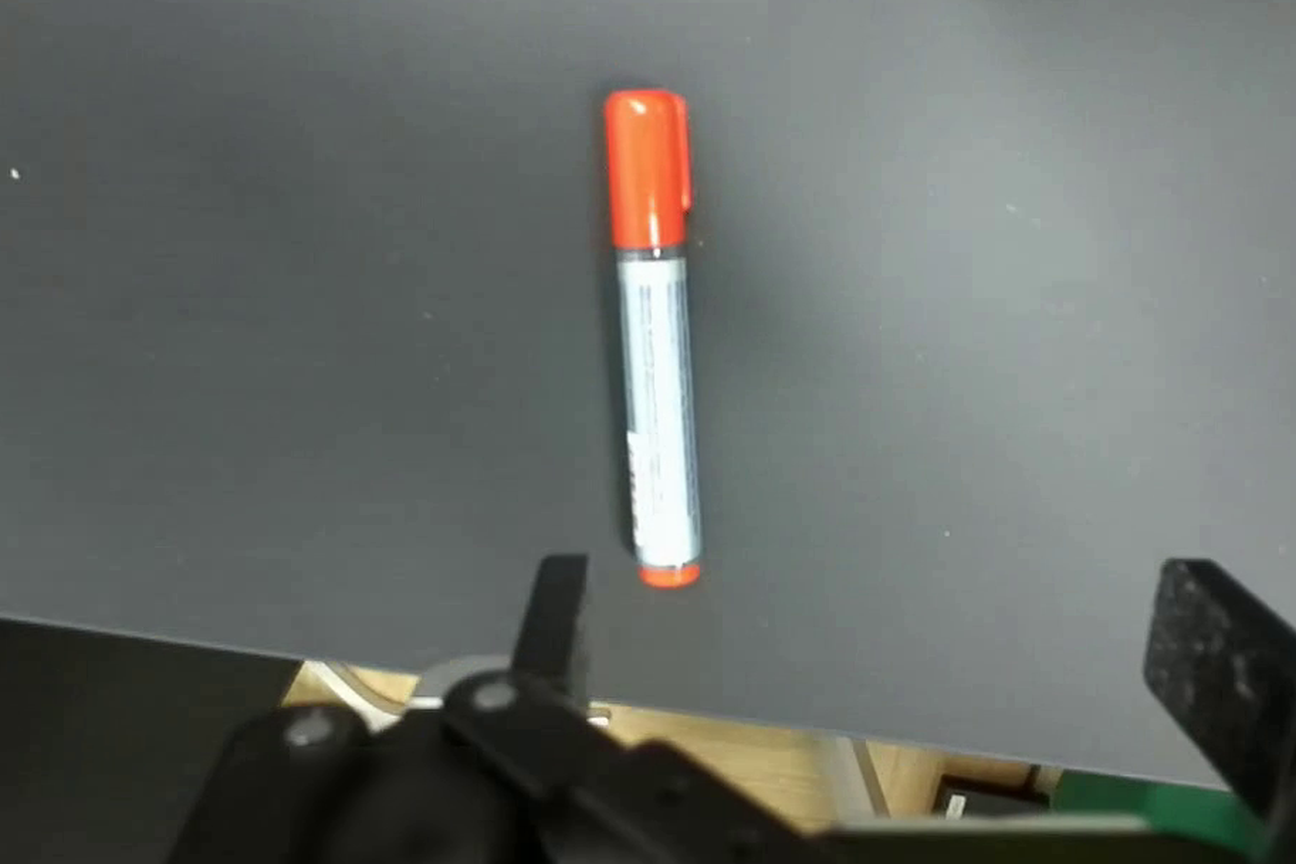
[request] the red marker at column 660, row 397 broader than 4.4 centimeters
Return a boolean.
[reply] false
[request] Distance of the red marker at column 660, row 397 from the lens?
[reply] 271 millimeters
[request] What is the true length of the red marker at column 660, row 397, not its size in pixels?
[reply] 131 millimeters
